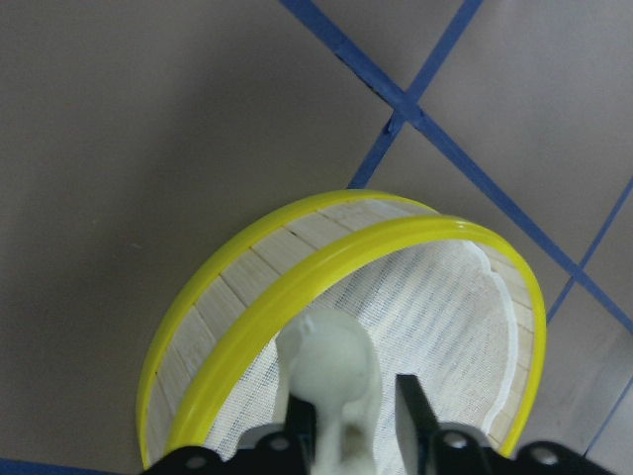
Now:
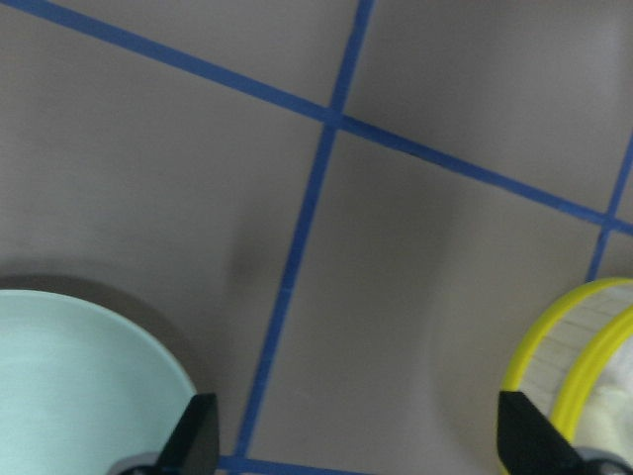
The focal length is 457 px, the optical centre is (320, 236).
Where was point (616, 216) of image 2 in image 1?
[420, 101]
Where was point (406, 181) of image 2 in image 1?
out of view
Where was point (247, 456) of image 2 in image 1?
out of view
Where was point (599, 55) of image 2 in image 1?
out of view
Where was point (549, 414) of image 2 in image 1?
[195, 371]
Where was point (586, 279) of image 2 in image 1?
[349, 184]
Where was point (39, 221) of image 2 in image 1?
out of view
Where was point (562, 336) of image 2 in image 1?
[271, 250]
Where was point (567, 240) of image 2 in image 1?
[335, 109]
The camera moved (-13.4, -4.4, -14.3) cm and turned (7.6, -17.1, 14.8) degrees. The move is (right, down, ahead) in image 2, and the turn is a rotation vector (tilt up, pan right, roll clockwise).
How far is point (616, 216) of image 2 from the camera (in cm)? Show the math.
Match in image 1: (420, 101)
Lens distortion: small
With the camera's turn undone = (420, 101) rotated by (-7.6, 17.1, -14.8) degrees = (535, 113)
Shift in y = 113 - 216 = -103 px
Pixels from centre = 113 - 236 = -123 px
Depth = (focal length * move down - pixels from centre * move ahead) / shift = (457 * (-4.4) - (-123) * (-14.3)) / (-103) = (-2010.8 - 1758.9) / (-103) = -3769.7 / (-103) = 36.6 cm
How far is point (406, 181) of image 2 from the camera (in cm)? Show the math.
Match in image 1: out of view, so can't triangulate
Depth ≈ 31.7 cm
